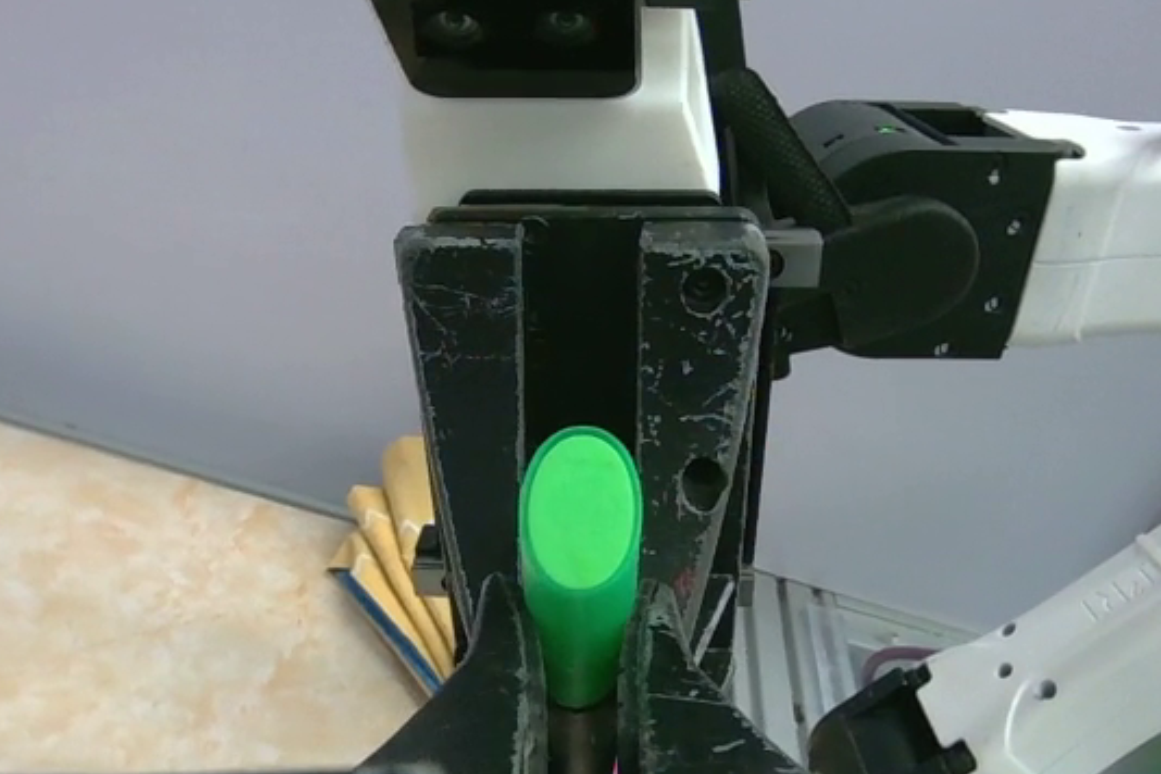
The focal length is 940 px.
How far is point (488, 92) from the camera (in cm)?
16.4
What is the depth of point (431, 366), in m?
0.165
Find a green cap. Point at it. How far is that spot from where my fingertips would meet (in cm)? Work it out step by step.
Where the fingertips would meet: at (589, 607), depth ≈ 14.9 cm
Green cap: at (583, 494), depth ≈ 11.8 cm
Forward = object depth − fingertip depth = 11.8 − 14.9 = -3.1 cm
Right of the fingertips ≈ -0.1 cm
Down from the fingertips ≈ -1.8 cm
Distance = √(forward² + right² + down²) = √((-3.1)² + (-0.1)² + (-1.8)²) = 3.6 cm
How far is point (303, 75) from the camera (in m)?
0.580
